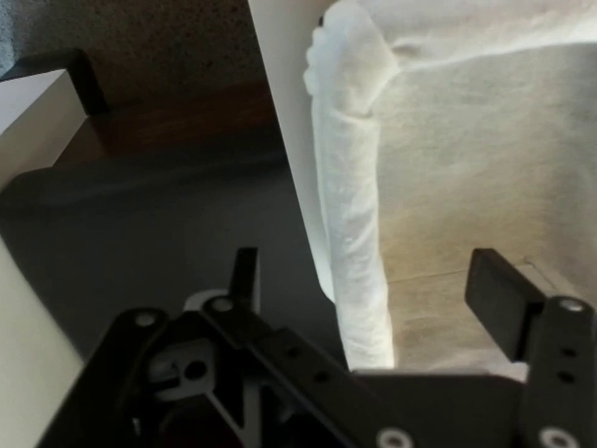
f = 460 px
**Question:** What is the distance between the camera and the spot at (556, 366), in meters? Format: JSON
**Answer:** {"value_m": 0.091}

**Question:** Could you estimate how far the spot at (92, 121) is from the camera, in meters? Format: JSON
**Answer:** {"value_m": 0.856}

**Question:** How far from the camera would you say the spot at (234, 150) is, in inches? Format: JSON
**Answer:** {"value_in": 20.7}

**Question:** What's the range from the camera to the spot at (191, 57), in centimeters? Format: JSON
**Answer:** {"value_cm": 94.0}

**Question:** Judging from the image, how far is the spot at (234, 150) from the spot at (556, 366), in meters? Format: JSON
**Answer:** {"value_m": 0.465}

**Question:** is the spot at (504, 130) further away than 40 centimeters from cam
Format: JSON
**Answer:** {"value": false}

